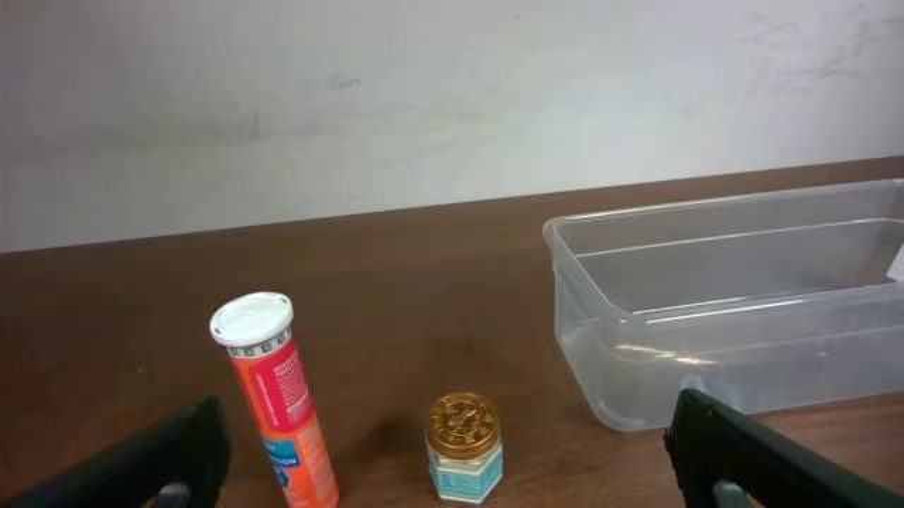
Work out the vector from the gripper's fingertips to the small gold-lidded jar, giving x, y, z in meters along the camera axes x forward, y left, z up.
(0.149, -0.006, -0.055)

